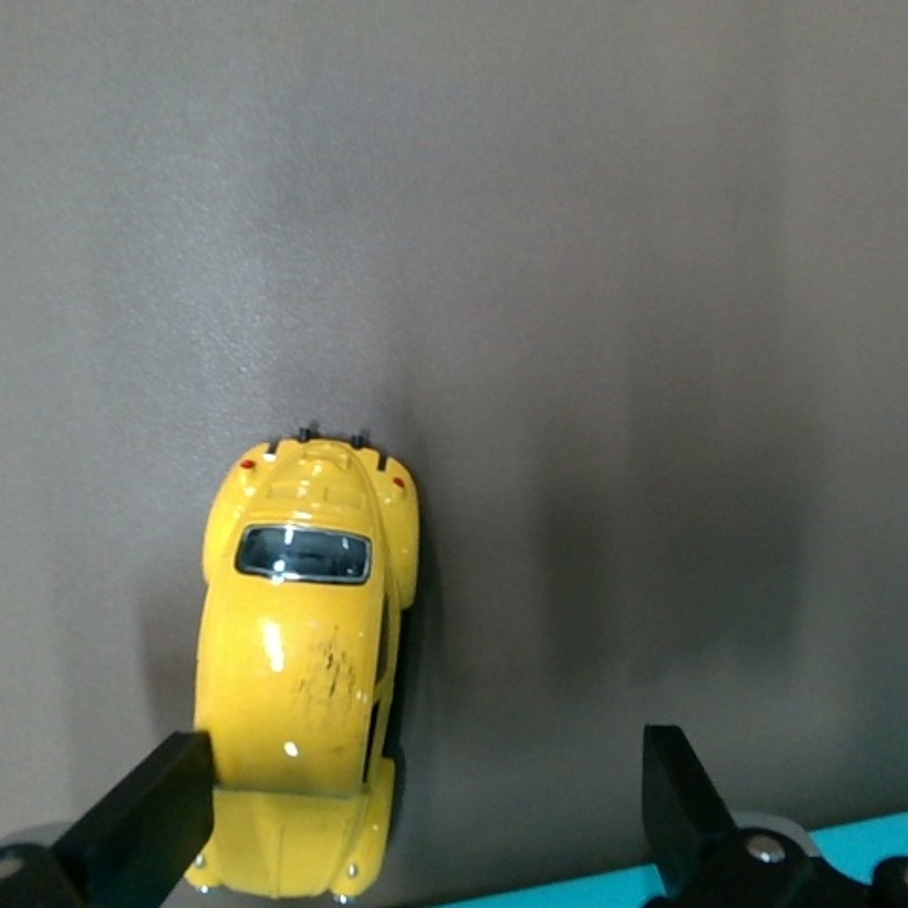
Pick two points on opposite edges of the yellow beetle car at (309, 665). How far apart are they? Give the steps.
True span: about 3.9 cm
Edges: (198, 659), (394, 671)
Span in the image = sqrt((394 - 198)^2 + (671 - 659)^2) = 196 px
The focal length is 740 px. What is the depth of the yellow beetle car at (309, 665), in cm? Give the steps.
Distance from the camera = focal length * true span / span in the image = 740 * 3.9 / 196 = 14.7 cm
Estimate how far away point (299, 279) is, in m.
0.165
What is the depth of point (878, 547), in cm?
18.4
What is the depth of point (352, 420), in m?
0.169
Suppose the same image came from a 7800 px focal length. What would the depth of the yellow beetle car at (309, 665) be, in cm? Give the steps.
Distance from the camera = focal length * true span / span in the image = 7800 * 3.9 / 196 = 155.2 cm
